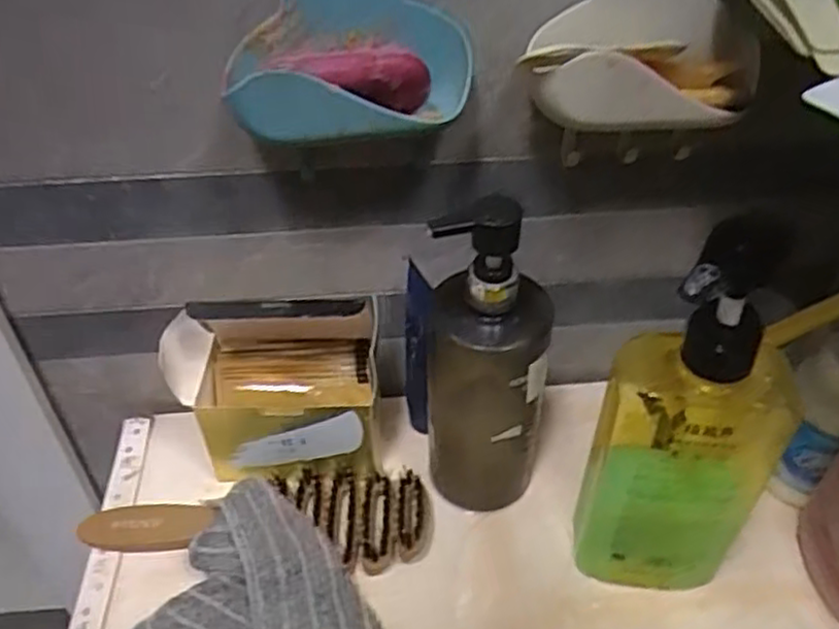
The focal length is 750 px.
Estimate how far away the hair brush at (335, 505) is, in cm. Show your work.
Edges: (80, 522), (431, 520)
True size parallel to the image plane ≈ 21.8 cm
Size in pixels = √((431 − 80)² + (522 − 520)²) = 351 px
Distance from the camera = focal length × true size ÷ size in pixels = 750 × 21.8 ÷ 351 = 46.6 cm
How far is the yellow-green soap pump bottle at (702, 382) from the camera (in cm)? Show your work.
Edges: (751, 216), (654, 588)
True size parallel to the image plane ≈ 19.0 cm
Size in pixels = √((751 − 654)² + (588 − 216)²) = 384 px
Distance from the camera = focal length × true size ÷ size in pixels = 750 × 19.0 ÷ 384 = 37.1 cm
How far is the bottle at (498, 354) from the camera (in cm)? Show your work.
Edges: (490, 194), (490, 510)
True size parallel to the image plane ≈ 18.0 cm
Size in pixels = 510 − 194 = 316 px
Distance from the camera = focal length × true size ÷ size in pixels = 750 × 18.0 ÷ 316 = 42.7 cm
